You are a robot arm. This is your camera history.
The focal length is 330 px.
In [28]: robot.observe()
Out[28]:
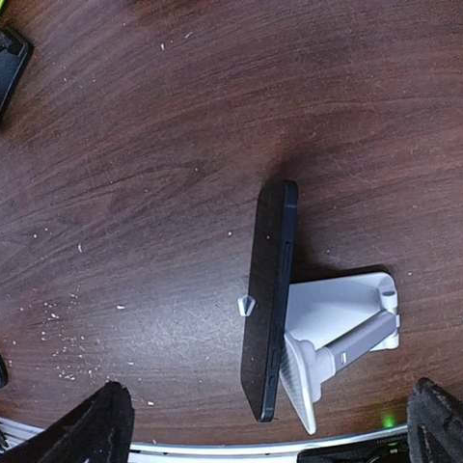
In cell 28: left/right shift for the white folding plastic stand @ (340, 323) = right 58 millimetres
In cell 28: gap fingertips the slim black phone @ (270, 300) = 88 millimetres
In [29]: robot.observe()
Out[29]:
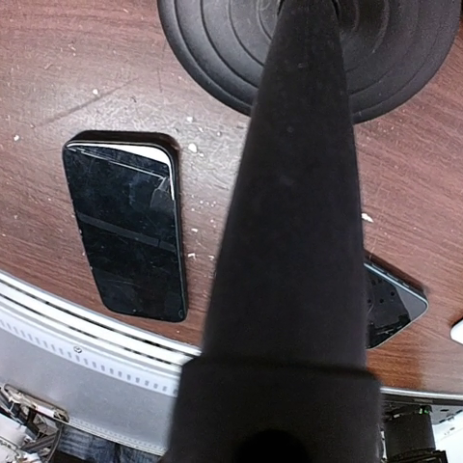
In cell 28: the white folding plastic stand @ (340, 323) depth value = 241 millimetres
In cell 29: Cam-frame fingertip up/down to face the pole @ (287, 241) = up
